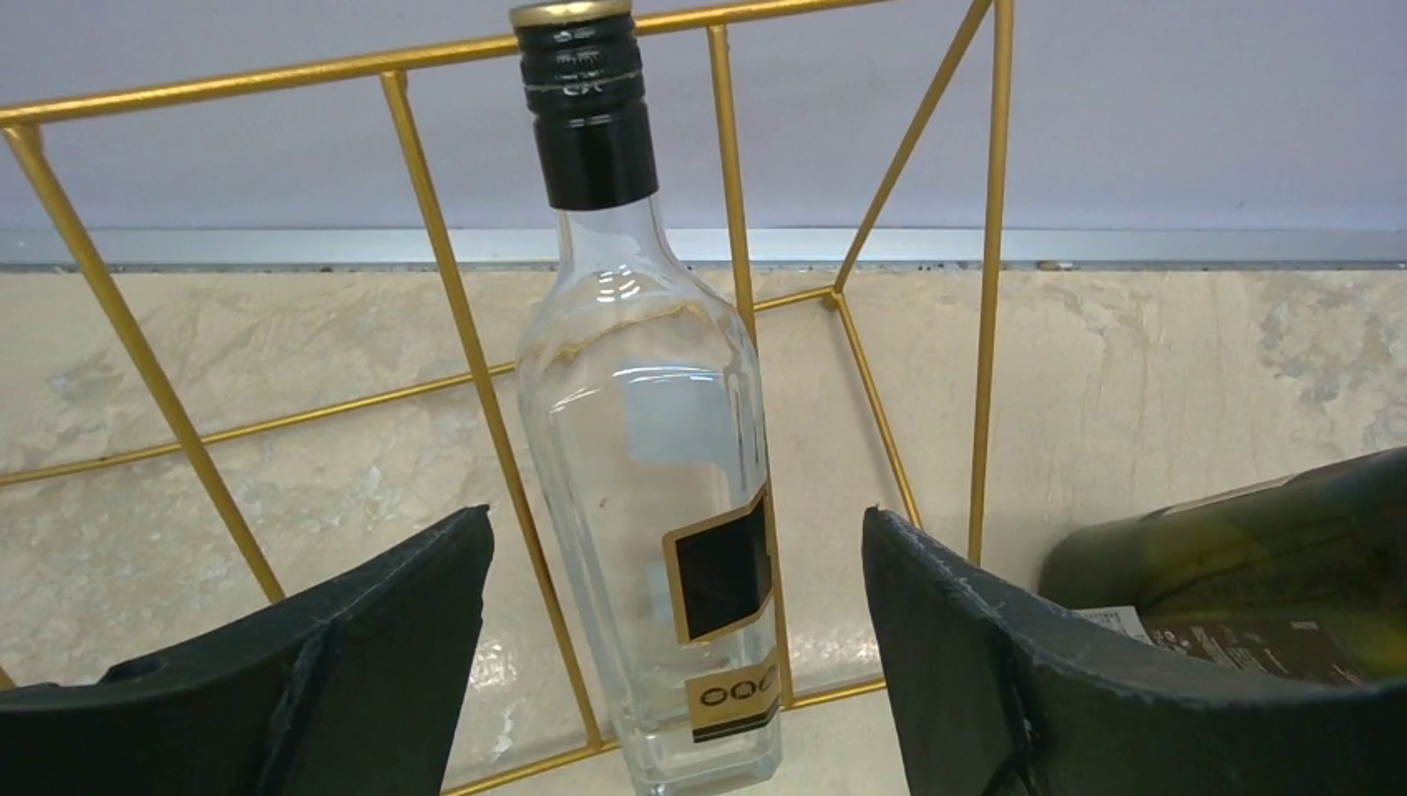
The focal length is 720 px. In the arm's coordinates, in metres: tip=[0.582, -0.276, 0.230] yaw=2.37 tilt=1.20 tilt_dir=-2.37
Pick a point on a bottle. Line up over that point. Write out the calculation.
Bottle: pixel (637, 355)
Spot straight below the gripper: (670, 565)
Gap right in the image ≈ -0.011 m
Gap up in the image ≈ 0.048 m
Image right, in the arm's axes = (cos(yaw), sin(yaw)) = (cos(2.37), sin(2.37)) = (-0.717, 0.697)
Image up, in the arm's axes = (-sin(yaw), cos(yaw)) = (-0.697, -0.717)
Move = gap right × image right + gap up × image up = -0.011 × (-0.717, 0.697) + 0.048 × (-0.697, -0.717) = (-0.026, -0.042) m
Goal = tip + move = (0.582, -0.276) + (-0.026, -0.042) = (0.556, -0.318) m
Distance to move = √((-0.026)² + (-0.042)²) = 0.049 m
Lined up already (within 0.02 m)? 0.049 ≥ 0.02, so no
